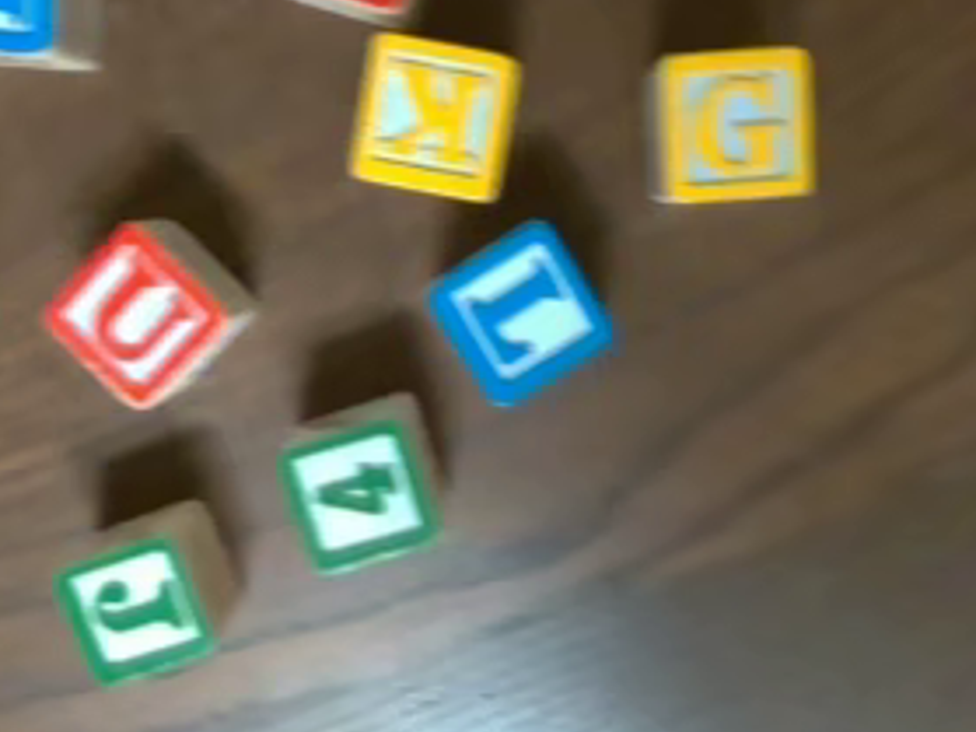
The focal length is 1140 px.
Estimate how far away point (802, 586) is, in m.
0.29
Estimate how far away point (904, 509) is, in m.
0.28
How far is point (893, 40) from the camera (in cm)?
26.3
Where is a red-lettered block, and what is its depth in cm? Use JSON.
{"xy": [155, 306], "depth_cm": 24.6}
